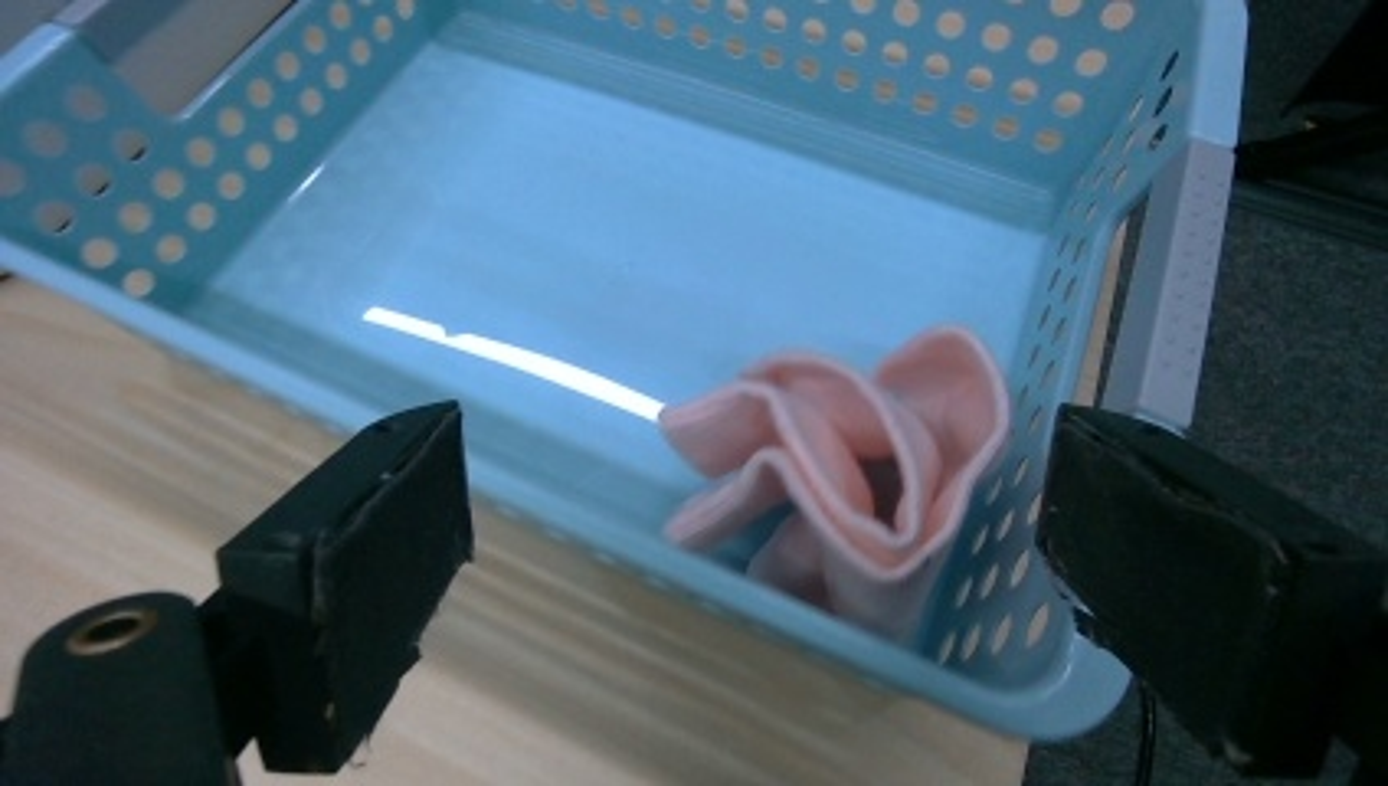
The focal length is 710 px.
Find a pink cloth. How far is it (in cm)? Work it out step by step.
Pixel: (846, 443)
Opposite edges: (716, 390), (967, 502)
Size in pixels = √((967 − 716)² + (502 − 390)²) = 275 px
Real size ≈ 6.5 cm
Depth = focal length × real size / size in pixels = 710 × 6.5 / 275 = 16.8 cm
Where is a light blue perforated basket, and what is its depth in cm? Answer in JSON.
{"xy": [518, 204], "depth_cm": 26.8}
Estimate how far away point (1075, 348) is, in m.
0.180
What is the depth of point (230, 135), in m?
0.241
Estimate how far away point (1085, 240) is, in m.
0.207
